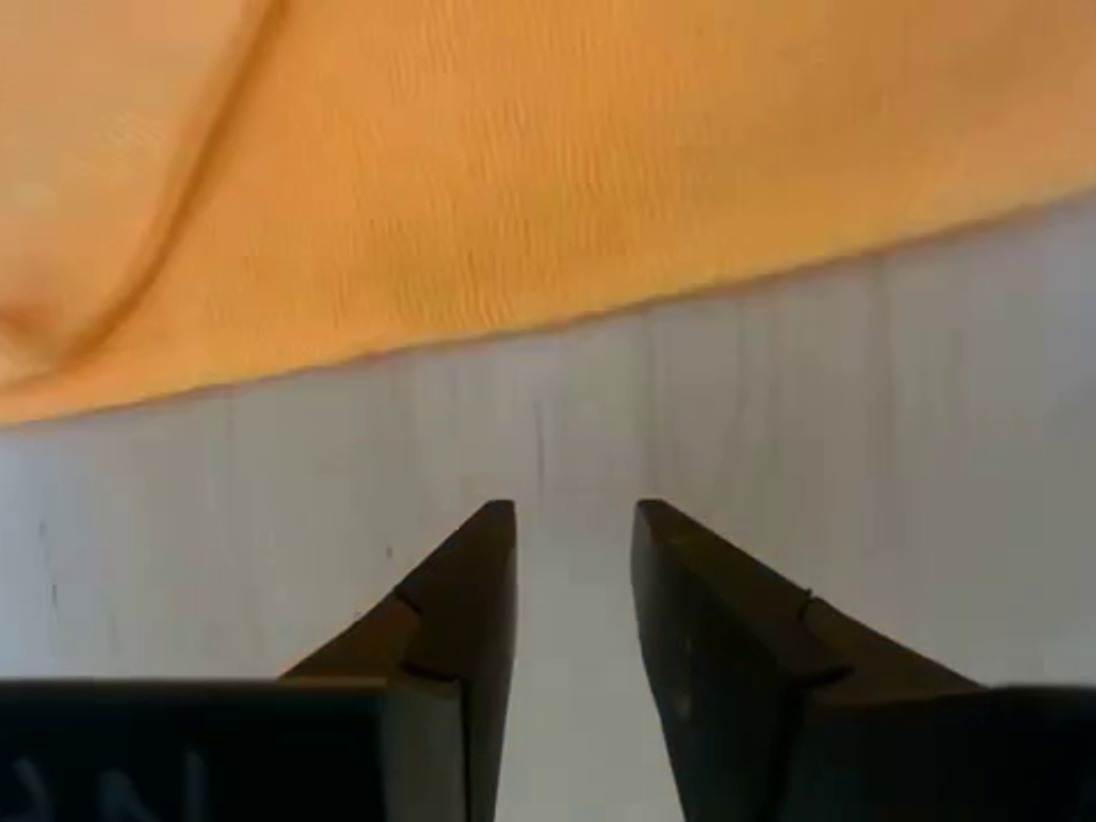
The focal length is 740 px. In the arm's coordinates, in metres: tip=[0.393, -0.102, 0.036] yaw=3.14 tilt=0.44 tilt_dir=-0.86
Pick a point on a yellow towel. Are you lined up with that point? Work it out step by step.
Yellow towel: at (345, 179)
Spot straight below the gripper: (611, 511)
Error right in the image ≈ -0.052 m
Error up in the image ≈ 0.068 m
Image right, in the arm's axes = (cos(yaw), sin(yaw)) = (cos(3.14), sin(3.14)) = (-1.000, 0.002)
Image up, in the arm's axes = (-sin(yaw), cos(yaw)) = (-0.002, -1.000)
Move = error right × image right + error up × image up = -0.052 × (-1.000, 0.002) + 0.068 × (-0.002, -1.000) = (0.052, -0.068) m
Target = tip + move = (0.393, -0.102) + (0.052, -0.068) = (0.445, -0.170) m
Length of the move = √(0.052² + (-0.068)²) = 0.086 m
Lined up (within 0.02 m)? 0.086 ≥ 0.02, so no
